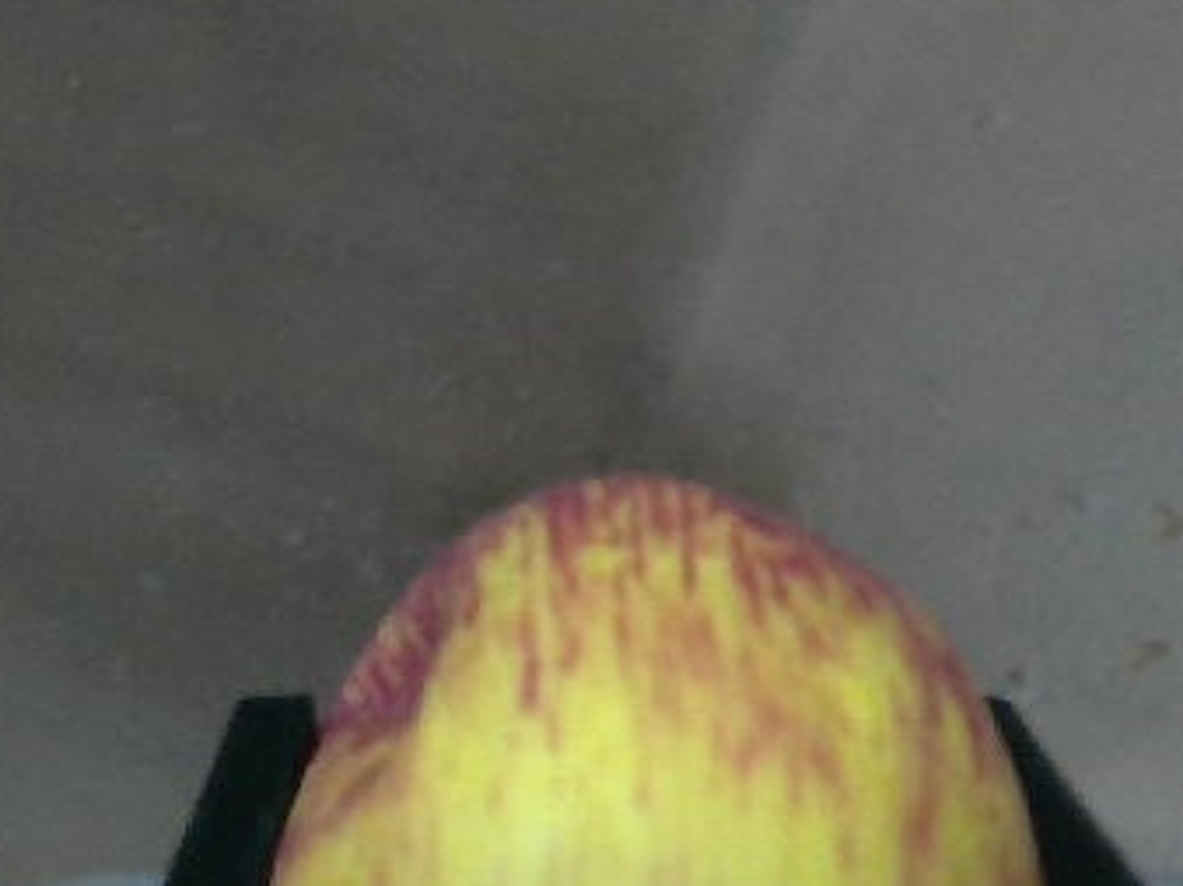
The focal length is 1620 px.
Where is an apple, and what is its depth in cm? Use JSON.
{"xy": [656, 817], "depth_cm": 9.8}
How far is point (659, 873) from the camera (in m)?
0.097
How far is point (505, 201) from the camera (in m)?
0.151
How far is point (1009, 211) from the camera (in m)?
0.149
